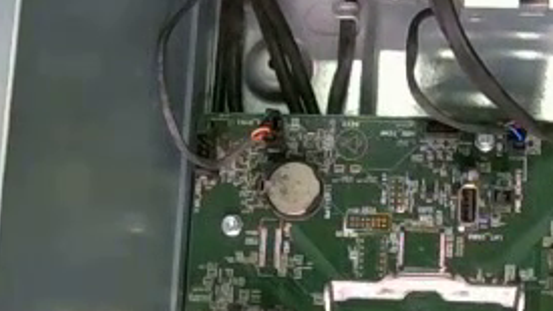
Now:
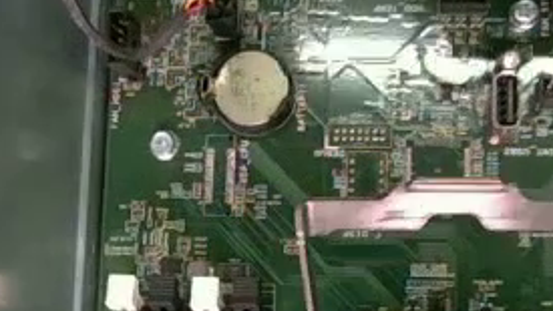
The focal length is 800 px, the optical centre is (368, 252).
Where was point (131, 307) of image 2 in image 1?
out of view
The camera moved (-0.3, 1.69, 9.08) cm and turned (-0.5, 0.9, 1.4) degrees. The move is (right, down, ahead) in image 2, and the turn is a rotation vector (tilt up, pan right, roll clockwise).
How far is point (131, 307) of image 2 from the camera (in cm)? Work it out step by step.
Same point in image 1: out of view, so can't triangulate
Depth by eye ≈ 19.1 cm
